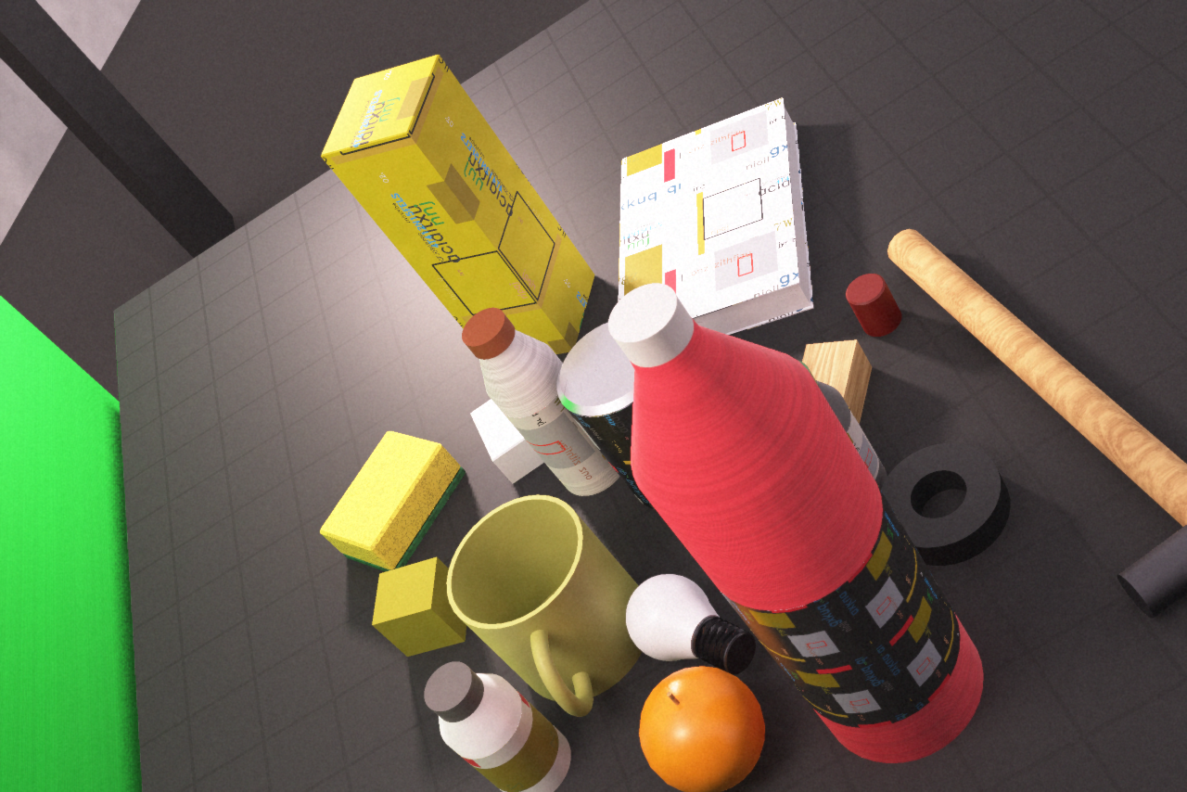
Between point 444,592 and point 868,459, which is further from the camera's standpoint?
point 444,592

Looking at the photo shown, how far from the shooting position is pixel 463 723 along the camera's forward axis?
2.677 ft

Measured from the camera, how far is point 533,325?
1.07 m

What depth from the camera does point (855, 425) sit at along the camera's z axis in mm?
852

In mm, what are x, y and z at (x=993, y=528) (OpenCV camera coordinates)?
(217, 72, 821)

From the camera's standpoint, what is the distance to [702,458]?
0.61 metres

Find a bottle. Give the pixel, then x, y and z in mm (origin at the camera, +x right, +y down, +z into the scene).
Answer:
(497, 730), at (-52, 181, 819)

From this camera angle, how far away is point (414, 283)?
4.066 feet

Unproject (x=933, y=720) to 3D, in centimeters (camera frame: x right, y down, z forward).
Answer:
(16.8, 16.0, 74.9)

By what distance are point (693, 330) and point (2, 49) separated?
2.20m

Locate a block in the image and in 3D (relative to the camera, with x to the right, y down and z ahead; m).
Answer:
(417,608), at (-0.110, 0.133, 0.946)

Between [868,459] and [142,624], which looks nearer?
[868,459]

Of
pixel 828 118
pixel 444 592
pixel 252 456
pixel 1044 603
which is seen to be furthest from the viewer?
pixel 252 456

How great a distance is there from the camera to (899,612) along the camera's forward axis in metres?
0.70

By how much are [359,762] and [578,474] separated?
0.23m

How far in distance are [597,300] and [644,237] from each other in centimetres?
6.0

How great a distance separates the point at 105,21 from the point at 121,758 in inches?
124.56

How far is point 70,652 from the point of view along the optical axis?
118.3cm

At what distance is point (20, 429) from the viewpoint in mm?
1311
